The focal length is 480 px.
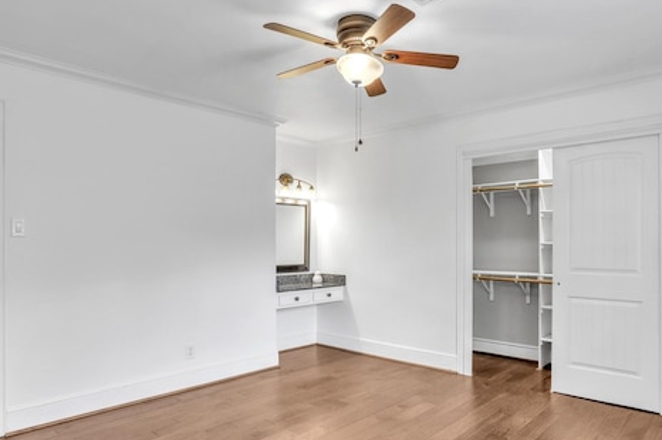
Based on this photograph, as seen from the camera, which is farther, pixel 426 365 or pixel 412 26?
pixel 426 365

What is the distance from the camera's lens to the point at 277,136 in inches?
216

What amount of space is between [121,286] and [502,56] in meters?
3.24

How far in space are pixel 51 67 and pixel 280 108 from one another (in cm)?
176

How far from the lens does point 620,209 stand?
11.4 feet

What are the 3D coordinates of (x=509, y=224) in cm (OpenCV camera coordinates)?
(198, 6, 514)

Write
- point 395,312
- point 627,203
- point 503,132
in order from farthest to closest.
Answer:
point 395,312 → point 503,132 → point 627,203

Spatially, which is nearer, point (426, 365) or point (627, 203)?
point (627, 203)

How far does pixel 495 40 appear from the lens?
2.89m

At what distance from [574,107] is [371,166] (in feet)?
7.13

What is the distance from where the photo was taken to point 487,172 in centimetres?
532

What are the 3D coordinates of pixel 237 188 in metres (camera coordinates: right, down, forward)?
(-0.86, -0.30, 4.56)

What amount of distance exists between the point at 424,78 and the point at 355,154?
189 cm

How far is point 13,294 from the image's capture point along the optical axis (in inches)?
128

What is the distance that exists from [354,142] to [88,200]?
9.32 feet

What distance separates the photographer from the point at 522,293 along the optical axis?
4999mm

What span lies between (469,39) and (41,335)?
342cm

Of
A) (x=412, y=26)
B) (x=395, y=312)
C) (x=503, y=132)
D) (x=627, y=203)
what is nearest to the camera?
(x=412, y=26)

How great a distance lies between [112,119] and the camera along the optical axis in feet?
12.5

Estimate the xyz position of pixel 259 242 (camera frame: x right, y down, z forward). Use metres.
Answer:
(-0.69, 0.22, 4.70)

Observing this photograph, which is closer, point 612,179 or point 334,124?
point 612,179

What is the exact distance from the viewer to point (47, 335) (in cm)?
339

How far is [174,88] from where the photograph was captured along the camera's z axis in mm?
3961
